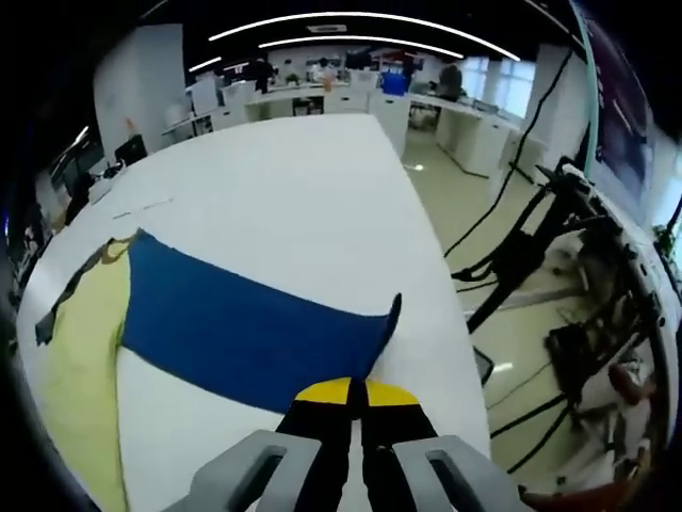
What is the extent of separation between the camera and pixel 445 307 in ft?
0.671

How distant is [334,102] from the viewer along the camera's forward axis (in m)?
1.704

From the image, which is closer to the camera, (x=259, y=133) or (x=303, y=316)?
(x=303, y=316)

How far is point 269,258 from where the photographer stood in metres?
0.238

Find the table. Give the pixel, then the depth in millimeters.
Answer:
(288, 181), 353 millimeters

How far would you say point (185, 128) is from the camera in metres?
1.833

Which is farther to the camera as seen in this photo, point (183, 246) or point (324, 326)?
point (183, 246)

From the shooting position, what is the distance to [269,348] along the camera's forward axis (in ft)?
0.548

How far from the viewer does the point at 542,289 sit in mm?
1190

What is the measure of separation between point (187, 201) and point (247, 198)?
14.9cm

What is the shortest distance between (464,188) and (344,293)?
87.70 inches

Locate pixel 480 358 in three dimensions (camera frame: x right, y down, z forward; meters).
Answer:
(0.612, 0.402, 0.910)

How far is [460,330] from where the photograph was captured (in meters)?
0.189

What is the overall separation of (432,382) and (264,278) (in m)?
0.184

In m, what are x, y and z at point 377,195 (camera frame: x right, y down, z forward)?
(0.039, -0.120, 0.329)

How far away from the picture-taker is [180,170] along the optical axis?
1.479ft

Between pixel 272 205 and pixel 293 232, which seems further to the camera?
pixel 272 205

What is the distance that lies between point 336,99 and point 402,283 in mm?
2226

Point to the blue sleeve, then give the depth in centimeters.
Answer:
[245, 331], 17.5 centimeters
